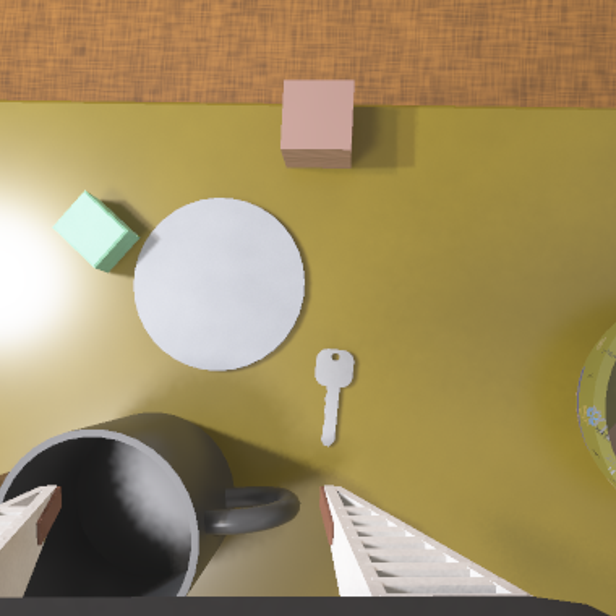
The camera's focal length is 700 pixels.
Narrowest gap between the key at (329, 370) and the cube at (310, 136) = 0.092 meters
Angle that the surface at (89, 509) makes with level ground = 0°
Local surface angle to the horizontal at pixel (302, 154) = 88°
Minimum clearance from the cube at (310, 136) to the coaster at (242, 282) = 0.025 meters
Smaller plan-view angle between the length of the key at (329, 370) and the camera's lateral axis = 84°
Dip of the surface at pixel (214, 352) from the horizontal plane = 0°
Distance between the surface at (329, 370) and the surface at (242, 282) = 0.063 meters
